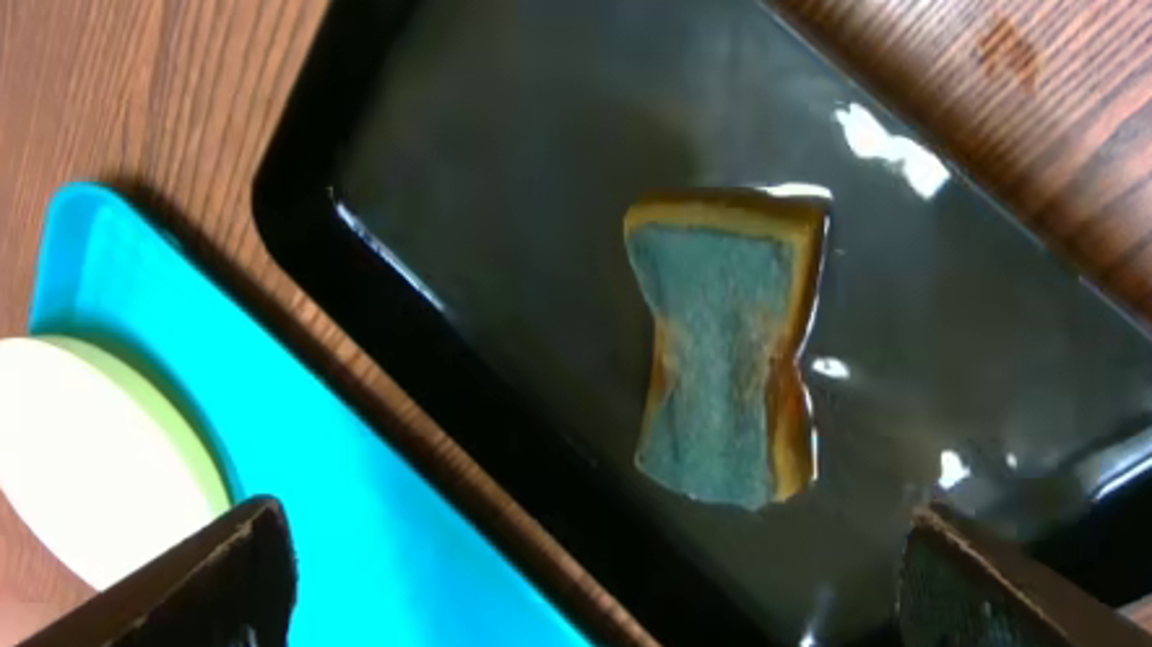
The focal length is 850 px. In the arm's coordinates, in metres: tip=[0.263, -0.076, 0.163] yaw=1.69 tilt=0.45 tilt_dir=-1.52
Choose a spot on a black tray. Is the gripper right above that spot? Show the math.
Black tray: at (557, 71)
Going straight down, the gripper lands at: (861, 152)
Gap right in the image ~ -0.097 m
Gap up in the image ~ 0.013 m
Image right, in the arm's axes = (cos(yaw), sin(yaw)) = (cos(1.69), sin(1.69)) = (-0.119, 0.993)
Image up, in the arm's axes = (-sin(yaw), cos(yaw)) = (-0.993, -0.119)
Move = gap right * image right + gap up * image up = -0.097 * (-0.119, 0.993) + 0.013 * (-0.993, -0.119) = (-0.001, -0.098) m
New position = tip + move = (0.263, -0.076) + (-0.001, -0.098) = (0.262, -0.174) m
Length of the move = sqrt((-0.001)**2 + (-0.098)**2) = 0.098 m
Lined up (within 0.02 m)? 0.098 >= 0.02, so no
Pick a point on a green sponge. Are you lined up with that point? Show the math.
Green sponge: at (719, 242)
Going straight down, the gripper lands at: (861, 152)
Gap right in the image ~ -0.032 m
Gap up in the image ~ -0.024 m
Image right, in the arm's axes = (cos(yaw), sin(yaw)) = (cos(1.69), sin(1.69)) = (-0.119, 0.993)
Image up, in the arm's axes = (-sin(yaw), cos(yaw)) = (-0.993, -0.119)
Move = gap right * image right + gap up * image up = -0.032 * (-0.119, 0.993) + (-0.024) * (-0.993, -0.119) = (0.028, -0.029) m
New position = tip + move = (0.263, -0.076) + (0.028, -0.029) = (0.291, -0.105) m
Length of the move = sqrt(0.028**2 + (-0.029)**2) = 0.040 m
Lined up (within 0.02 m)? 0.040 >= 0.02, so no
